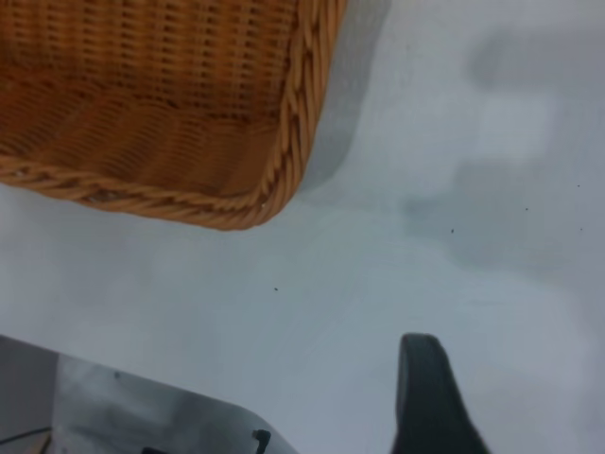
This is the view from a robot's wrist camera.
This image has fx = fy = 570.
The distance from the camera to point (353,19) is 29.7 cm.
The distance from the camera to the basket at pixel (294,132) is 22.5 cm.
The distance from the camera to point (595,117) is 28.1 cm.
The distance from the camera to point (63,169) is 25.9 cm.
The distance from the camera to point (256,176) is 25.4 cm.
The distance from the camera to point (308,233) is 33.0 cm.
